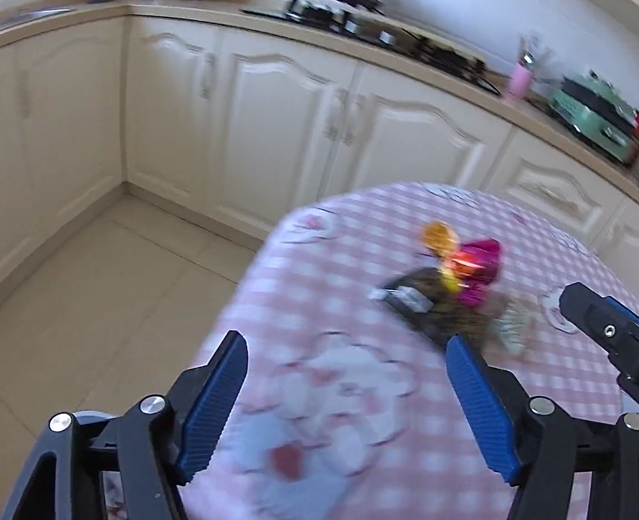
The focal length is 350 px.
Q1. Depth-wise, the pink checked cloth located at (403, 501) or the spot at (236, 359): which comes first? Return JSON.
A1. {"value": "spot at (236, 359)"}

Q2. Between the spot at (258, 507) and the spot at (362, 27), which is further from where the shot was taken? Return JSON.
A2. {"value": "spot at (362, 27)"}

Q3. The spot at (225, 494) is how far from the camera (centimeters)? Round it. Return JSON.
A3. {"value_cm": 14}

